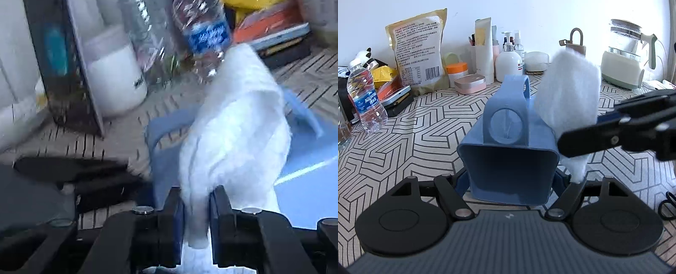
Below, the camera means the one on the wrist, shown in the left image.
Work out how far the cloth at (x=235, y=135) is from the camera's viewpoint. (Unit: cm) Just the number. 13.5
what's the real distance the cloth at (x=235, y=135) to the container at (x=320, y=170)
(Unit: cm) Just the number. 7.2
What is the true 3D distance from the point at (x=242, y=19) to the point at (x=179, y=100)? (Unit: cm) Just the number. 14.1
Between the point at (x=312, y=245) and the container at (x=320, y=170), how much farther out is the latter? (Unit: cm) Just the number. 9.6
